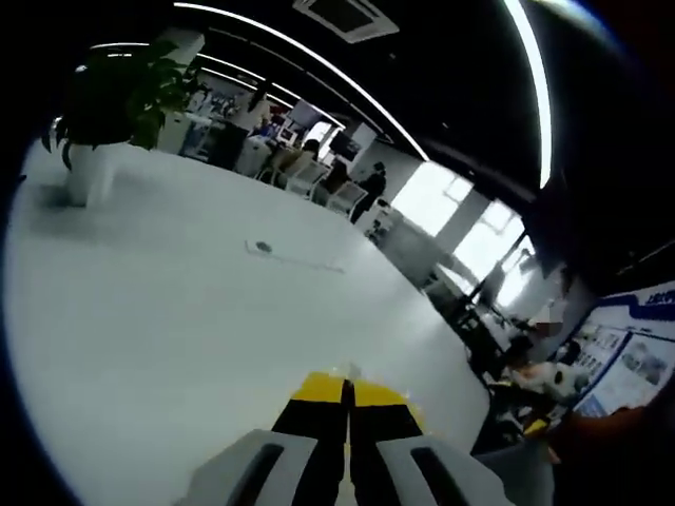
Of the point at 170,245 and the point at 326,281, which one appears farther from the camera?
the point at 326,281

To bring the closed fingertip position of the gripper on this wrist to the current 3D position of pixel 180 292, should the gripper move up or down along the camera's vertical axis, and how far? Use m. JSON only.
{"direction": "up", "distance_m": 0.027}

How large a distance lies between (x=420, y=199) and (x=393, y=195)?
30.47 inches

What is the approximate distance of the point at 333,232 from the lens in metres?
0.881

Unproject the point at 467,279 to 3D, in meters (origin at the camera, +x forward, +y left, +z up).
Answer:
(4.169, -2.454, -0.088)

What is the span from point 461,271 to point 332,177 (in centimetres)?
315.5

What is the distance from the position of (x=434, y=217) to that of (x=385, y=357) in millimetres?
5044

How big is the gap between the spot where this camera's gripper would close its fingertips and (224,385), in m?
0.167

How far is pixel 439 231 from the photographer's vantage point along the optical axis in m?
4.733

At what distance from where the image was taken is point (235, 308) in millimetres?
294

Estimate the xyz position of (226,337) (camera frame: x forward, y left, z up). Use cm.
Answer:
(24.6, 15.7, -7.9)

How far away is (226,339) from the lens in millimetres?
244

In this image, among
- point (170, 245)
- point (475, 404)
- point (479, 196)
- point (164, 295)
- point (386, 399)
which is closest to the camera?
point (386, 399)

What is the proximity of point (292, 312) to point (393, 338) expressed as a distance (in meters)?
0.250

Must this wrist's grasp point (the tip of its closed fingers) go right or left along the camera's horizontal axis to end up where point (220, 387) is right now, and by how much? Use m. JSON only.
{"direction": "left", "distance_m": 0.136}

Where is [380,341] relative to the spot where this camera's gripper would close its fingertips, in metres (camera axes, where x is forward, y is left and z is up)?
(0.331, -0.068, -0.087)

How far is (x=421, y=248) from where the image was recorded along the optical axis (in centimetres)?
162.0

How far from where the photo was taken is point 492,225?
3.964 meters

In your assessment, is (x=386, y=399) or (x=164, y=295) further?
(x=164, y=295)

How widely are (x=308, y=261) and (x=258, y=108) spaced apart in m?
2.353

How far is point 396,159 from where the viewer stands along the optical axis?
5.608 meters

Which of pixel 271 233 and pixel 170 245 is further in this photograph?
pixel 271 233

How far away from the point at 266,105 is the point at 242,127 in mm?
366

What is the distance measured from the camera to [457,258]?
4367mm

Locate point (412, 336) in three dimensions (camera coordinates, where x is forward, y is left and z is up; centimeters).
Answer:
(56.2, -16.9, -16.2)

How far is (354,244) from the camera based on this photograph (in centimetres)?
93.7

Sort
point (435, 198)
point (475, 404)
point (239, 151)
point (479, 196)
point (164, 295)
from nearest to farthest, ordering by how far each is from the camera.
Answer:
point (164, 295)
point (475, 404)
point (239, 151)
point (479, 196)
point (435, 198)
